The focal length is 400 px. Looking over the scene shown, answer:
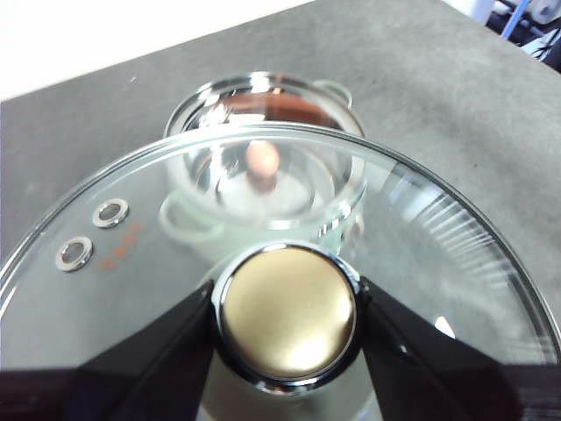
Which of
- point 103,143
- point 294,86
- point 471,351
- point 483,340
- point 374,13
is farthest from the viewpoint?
point 374,13

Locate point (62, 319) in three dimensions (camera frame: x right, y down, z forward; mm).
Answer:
(-99, 48, 176)

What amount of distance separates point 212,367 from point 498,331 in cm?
13.1

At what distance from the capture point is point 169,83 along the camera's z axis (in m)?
0.70

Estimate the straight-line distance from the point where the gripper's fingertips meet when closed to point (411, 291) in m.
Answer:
0.10

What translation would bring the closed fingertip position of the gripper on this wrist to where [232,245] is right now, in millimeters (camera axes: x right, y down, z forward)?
(-29, -9, 78)

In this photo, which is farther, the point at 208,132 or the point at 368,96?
the point at 368,96

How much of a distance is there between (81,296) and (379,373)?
0.14 m

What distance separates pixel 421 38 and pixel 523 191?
414 mm

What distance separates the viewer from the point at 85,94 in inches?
26.16

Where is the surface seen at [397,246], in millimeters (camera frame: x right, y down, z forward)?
(60, 19, 217)

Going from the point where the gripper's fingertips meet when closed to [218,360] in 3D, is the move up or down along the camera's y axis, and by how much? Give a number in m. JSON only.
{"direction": "down", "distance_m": 0.018}

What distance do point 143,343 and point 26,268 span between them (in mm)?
122

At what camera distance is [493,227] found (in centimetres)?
18.5

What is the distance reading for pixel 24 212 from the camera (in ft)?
1.73

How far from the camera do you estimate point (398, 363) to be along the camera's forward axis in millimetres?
91

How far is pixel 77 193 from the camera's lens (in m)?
0.19

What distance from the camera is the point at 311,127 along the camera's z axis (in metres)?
0.22

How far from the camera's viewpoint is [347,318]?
10.6 cm

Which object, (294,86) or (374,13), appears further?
(374,13)

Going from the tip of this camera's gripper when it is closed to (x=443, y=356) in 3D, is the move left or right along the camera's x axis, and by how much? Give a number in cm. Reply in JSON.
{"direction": "right", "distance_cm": 3.2}

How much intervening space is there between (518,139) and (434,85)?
0.589ft

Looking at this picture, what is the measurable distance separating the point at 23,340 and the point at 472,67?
0.87 metres

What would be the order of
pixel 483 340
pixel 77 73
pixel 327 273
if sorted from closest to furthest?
pixel 327 273 < pixel 483 340 < pixel 77 73

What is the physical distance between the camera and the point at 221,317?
0.10 metres

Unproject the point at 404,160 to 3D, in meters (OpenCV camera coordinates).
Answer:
(0.061, -0.026, 0.207)

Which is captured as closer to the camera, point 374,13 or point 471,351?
point 471,351
